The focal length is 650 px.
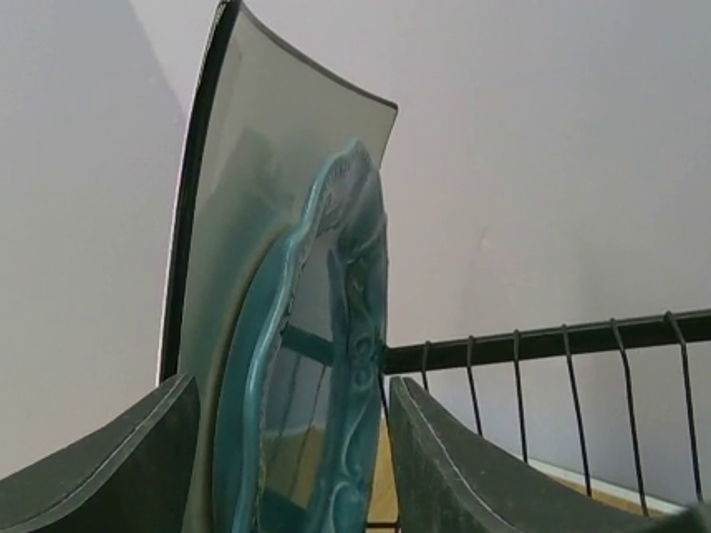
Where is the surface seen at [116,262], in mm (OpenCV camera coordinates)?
(-239, -4, 638)

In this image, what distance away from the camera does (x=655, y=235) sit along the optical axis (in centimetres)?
44.7

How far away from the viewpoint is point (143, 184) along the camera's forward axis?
2.138 feet

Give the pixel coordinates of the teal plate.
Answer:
(315, 401)

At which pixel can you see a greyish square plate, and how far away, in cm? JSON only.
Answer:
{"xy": [266, 136], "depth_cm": 17.2}

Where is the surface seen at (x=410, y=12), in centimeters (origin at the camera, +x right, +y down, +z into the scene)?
(3.8, -17.8, 46.8)

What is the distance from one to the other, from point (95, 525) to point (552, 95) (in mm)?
424

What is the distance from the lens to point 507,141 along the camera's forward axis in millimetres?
477

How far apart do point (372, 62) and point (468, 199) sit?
0.130 m

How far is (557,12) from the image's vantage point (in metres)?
0.412

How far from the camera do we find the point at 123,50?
24.63 inches

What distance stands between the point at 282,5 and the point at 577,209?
0.279m

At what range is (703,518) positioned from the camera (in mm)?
33

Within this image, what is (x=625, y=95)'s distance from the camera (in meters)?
0.414

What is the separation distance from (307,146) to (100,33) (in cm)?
50.1

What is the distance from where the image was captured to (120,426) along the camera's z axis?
106 mm

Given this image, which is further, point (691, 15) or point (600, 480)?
point (600, 480)

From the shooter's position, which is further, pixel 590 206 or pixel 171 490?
pixel 590 206

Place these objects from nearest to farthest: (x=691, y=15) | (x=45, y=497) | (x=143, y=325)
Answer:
(x=45, y=497)
(x=691, y=15)
(x=143, y=325)
